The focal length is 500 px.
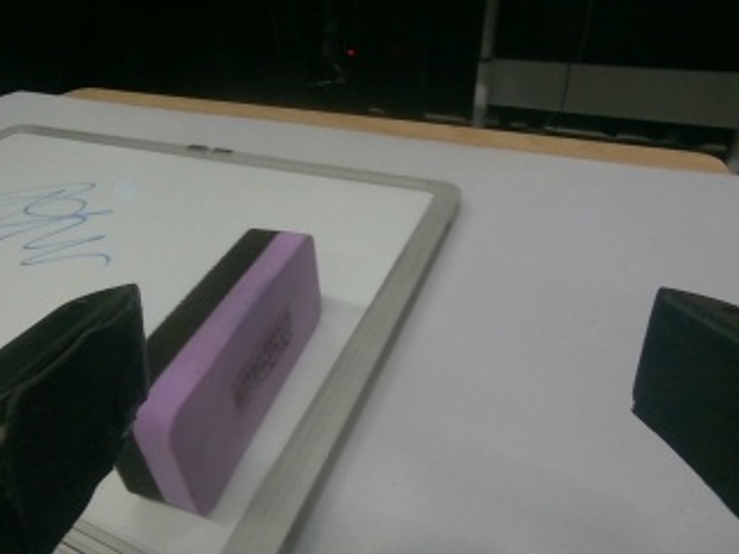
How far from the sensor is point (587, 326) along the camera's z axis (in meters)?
0.258

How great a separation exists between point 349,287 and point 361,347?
4.9 cm

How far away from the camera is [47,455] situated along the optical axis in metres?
0.059

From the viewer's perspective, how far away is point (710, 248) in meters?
0.314

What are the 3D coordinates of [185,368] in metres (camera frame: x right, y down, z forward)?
(-0.056, 0.028, 0.150)

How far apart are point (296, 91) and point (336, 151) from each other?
61.05 inches

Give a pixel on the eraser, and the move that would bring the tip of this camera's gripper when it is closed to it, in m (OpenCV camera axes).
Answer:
(236, 365), offset (-0.047, 0.024, 0.057)

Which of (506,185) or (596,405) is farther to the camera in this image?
(506,185)

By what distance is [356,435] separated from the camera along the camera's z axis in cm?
20.4

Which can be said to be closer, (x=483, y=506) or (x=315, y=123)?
(x=483, y=506)

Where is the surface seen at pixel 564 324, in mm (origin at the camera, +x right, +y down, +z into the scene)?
(98, 24, 258)

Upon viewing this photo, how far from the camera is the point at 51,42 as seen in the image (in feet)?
3.956

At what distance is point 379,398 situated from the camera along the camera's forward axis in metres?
0.219

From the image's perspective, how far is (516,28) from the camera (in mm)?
1648

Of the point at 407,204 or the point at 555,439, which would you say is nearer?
the point at 555,439

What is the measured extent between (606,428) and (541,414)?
0.025 metres

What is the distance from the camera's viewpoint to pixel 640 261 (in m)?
0.303

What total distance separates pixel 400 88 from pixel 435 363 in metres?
1.976
